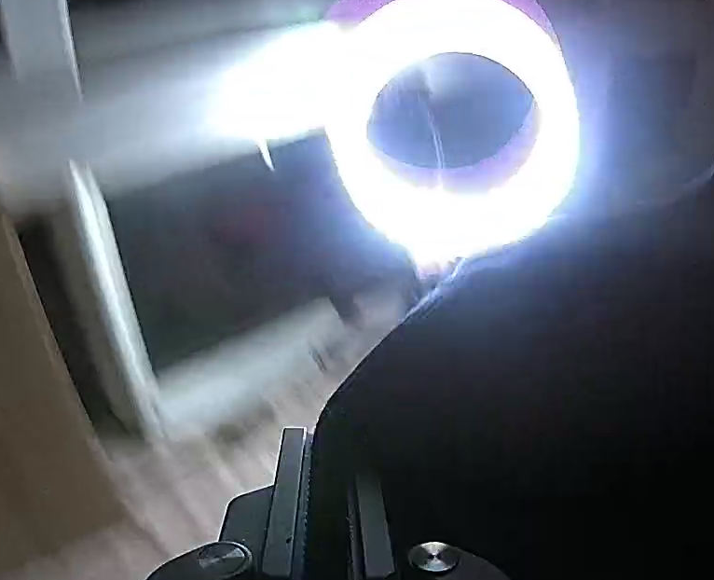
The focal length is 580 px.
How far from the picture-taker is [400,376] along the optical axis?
0.394ft

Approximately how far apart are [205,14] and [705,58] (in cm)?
133.4

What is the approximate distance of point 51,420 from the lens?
44.4 centimetres

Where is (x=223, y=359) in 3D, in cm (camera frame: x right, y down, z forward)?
(-16.9, 8.8, 70.8)

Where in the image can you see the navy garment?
[581,399]

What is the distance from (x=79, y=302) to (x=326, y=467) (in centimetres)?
49.7

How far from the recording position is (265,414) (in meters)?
0.666

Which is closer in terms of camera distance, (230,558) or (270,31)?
(230,558)

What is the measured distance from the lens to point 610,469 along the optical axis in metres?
0.129

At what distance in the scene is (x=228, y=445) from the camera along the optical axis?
2.044 ft

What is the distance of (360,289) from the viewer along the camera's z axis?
0.806 metres

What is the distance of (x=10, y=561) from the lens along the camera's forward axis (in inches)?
17.41

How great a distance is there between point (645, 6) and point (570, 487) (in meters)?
1.159

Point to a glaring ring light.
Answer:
(464, 119)

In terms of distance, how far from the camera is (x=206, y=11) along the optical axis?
498 mm

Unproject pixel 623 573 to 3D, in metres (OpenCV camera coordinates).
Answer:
(0.075, 0.078, 0.132)

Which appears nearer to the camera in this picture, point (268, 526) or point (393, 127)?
point (268, 526)

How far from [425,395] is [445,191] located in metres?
0.498
